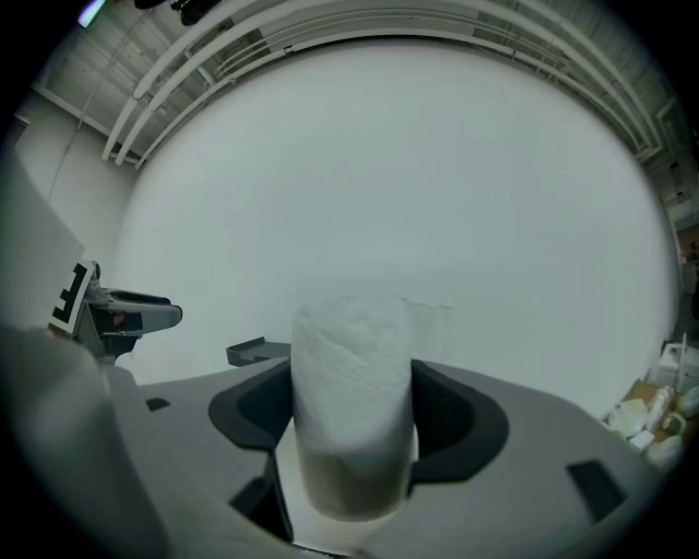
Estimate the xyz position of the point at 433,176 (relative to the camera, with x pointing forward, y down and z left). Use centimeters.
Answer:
(23.9, -17.6, -14.0)

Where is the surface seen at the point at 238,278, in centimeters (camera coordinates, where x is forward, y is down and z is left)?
(28.7, 0.0, 22.2)

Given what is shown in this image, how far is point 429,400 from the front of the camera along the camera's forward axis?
60mm

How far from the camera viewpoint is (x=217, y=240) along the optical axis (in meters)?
0.31

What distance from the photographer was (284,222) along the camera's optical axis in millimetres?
278

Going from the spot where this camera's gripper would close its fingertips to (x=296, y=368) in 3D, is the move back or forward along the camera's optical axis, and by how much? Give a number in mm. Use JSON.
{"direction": "back", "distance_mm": 32}

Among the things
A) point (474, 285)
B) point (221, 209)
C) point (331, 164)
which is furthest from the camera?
point (221, 209)

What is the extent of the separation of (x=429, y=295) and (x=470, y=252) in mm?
93

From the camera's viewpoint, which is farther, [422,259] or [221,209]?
[221,209]

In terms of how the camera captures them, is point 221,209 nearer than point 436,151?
No

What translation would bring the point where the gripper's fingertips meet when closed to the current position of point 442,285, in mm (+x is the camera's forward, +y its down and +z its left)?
(117, -43, -141)

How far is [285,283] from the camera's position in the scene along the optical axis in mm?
267

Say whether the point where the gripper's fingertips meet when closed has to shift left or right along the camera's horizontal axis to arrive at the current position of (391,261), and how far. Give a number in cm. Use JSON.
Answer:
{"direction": "right", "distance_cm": 6.6}

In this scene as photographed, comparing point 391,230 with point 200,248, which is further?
point 200,248

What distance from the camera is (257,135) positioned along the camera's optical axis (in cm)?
33.8

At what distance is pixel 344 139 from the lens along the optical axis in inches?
11.01

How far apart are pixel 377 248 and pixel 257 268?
0.715 ft

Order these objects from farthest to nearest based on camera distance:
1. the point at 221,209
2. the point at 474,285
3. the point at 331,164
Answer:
the point at 221,209 > the point at 331,164 > the point at 474,285

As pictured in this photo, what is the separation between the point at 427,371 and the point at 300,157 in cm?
39.9

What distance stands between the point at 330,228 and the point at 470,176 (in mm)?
268

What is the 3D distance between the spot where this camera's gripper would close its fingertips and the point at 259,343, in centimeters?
21.7

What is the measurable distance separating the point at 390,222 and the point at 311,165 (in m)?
0.20

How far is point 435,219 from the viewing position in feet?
0.76

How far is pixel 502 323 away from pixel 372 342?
26.3 cm

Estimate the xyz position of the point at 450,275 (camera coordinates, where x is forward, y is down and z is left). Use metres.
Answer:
(0.222, -0.005, -0.146)

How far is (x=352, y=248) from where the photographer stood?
25.2 cm

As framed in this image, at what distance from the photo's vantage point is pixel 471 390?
0.146 feet
